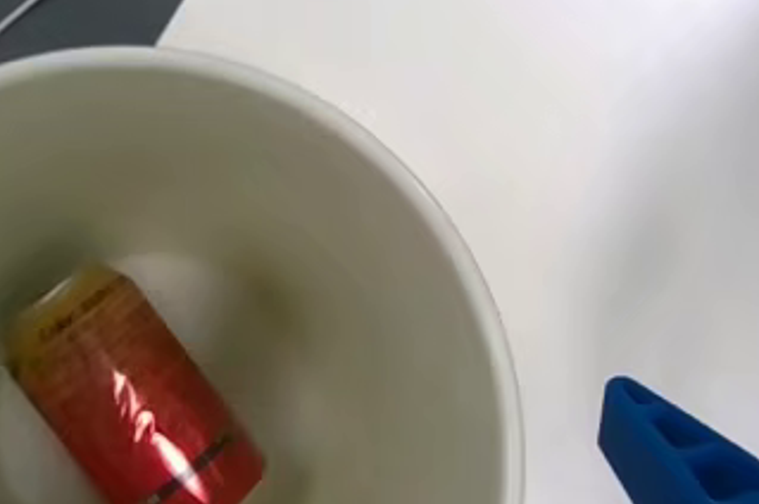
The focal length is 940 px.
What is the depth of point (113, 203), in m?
0.374
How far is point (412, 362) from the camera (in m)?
0.301
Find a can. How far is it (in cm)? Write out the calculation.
Location: (134, 414)
Endpoints: (71, 455), (194, 365)
Size in pixels = sqrt((194 - 71)**2 + (455 - 365)**2) = 152 px
Actual size ~ 6.1 cm
Depth = focal length * actual size / size in pixels = 940 * 6.1 / 152 = 37.7 cm
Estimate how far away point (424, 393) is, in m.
0.292
